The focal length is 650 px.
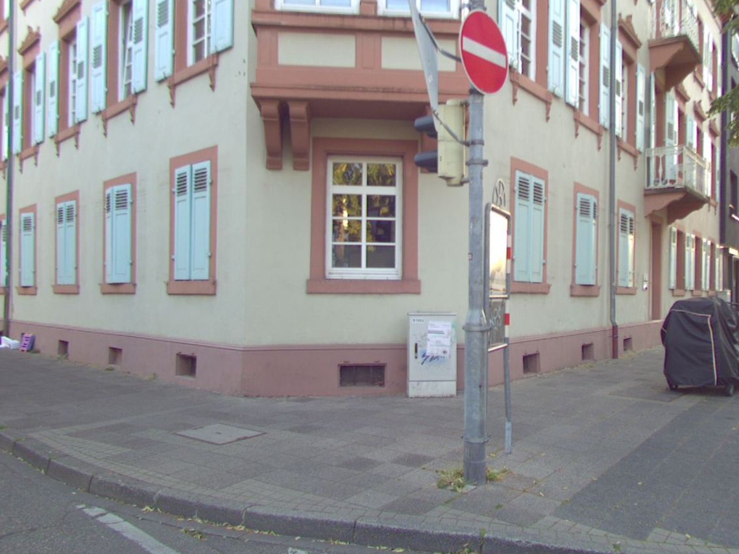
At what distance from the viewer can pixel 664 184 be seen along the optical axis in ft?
47.6

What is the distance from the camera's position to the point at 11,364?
1299 cm

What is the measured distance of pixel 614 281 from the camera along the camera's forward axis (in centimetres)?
1247

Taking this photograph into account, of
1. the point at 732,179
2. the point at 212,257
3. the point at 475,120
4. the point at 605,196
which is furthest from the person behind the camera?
the point at 732,179

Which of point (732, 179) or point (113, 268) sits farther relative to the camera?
point (732, 179)

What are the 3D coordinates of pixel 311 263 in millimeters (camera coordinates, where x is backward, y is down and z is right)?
(-8376, -162, -720)

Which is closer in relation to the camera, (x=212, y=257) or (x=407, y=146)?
(x=407, y=146)

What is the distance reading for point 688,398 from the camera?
786 cm

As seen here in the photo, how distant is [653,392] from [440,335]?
3.05 metres

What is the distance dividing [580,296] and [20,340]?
12.6 metres

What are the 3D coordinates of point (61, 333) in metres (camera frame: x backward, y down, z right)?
(-13.41, 1.10, -6.10)

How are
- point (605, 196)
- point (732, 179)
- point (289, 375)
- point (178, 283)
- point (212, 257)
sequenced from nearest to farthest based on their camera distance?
point (289, 375)
point (212, 257)
point (178, 283)
point (605, 196)
point (732, 179)

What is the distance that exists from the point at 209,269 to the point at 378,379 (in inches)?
108

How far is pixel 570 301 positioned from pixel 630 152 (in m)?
4.65

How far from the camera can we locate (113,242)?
11338 mm

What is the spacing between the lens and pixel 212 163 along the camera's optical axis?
907 centimetres

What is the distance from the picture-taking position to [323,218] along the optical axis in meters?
8.38

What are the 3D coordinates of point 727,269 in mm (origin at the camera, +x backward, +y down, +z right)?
(-24184, -276, 13923)

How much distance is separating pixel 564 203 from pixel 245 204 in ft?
17.9

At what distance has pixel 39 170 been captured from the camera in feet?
48.6

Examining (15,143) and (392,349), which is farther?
(15,143)

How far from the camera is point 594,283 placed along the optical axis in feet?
38.3

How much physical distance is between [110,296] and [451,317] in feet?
22.0
